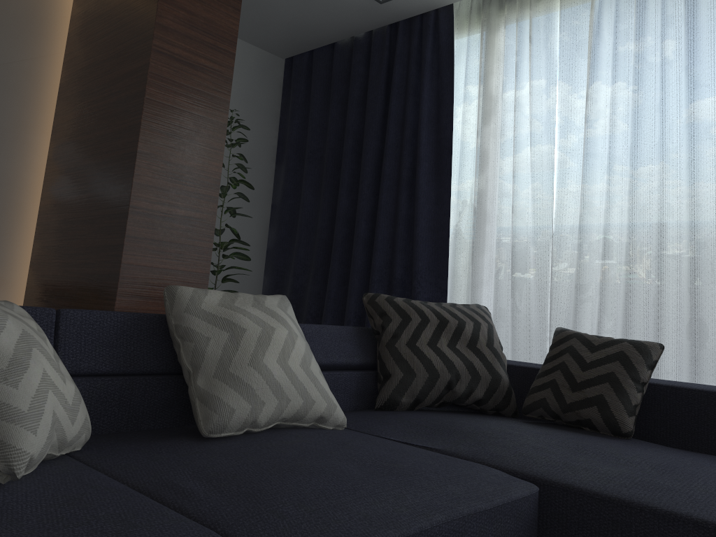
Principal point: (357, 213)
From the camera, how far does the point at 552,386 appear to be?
2.20 meters

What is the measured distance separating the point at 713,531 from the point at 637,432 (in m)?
0.95

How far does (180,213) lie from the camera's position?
2.90 m

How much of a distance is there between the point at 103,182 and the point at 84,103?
588 mm

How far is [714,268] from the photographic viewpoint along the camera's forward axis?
106 inches

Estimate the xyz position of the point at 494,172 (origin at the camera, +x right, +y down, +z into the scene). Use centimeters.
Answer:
(78, -23, 352)

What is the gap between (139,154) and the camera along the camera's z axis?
2.77 meters

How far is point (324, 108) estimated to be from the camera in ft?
14.6

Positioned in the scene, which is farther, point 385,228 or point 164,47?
point 385,228

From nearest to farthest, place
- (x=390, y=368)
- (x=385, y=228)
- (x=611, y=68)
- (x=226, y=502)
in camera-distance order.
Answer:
(x=226, y=502) → (x=390, y=368) → (x=611, y=68) → (x=385, y=228)

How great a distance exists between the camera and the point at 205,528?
988 millimetres

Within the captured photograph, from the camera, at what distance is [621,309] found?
2.89m

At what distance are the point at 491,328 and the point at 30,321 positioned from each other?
1739mm

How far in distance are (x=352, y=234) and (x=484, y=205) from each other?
0.99m

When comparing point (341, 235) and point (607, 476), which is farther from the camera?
point (341, 235)

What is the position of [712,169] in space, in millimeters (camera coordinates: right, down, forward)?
(1583, -196, 2756)

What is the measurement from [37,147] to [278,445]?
2.80 meters

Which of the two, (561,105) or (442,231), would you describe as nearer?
(561,105)

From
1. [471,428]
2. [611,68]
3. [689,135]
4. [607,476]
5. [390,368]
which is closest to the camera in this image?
[607,476]

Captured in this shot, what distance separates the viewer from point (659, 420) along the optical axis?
2.11 metres

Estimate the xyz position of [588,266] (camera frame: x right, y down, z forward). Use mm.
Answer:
(1124, 260, 3014)

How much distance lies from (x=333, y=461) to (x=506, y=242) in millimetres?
2185

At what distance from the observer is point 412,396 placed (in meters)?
2.24
